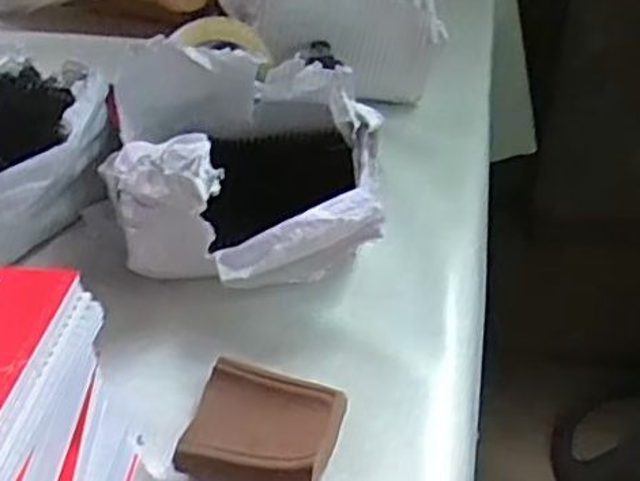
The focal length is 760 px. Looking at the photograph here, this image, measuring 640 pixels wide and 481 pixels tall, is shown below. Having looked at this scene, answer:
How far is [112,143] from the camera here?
0.648 metres

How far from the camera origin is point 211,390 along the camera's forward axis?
491 mm

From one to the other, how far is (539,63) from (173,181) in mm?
1007

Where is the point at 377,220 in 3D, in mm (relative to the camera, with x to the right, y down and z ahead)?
(40, -14, 528)

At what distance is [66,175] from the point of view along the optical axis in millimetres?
600

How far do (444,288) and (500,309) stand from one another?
47.88 inches

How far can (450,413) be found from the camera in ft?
1.685

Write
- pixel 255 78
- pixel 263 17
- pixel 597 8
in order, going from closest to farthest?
pixel 255 78 < pixel 263 17 < pixel 597 8

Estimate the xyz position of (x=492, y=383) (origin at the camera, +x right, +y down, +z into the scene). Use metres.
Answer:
(0.382, 0.317, 1.685)

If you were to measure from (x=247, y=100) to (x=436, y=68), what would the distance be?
0.234 meters

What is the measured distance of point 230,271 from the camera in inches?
20.91

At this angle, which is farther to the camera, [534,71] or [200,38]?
[534,71]

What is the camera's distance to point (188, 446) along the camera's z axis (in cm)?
45.5

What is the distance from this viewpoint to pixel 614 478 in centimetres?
139.8

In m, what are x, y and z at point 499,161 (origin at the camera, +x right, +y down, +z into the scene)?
(0.354, -0.156, 1.508)

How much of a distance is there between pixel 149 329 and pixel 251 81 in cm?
21.8

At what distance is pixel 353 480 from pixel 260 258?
0.161 meters

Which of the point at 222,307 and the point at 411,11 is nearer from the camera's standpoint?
the point at 222,307

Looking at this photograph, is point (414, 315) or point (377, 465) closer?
point (377, 465)

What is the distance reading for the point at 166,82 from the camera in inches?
24.46

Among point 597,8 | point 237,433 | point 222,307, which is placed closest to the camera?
point 237,433

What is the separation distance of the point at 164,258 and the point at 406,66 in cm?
34.6

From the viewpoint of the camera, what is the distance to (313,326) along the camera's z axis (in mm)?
556
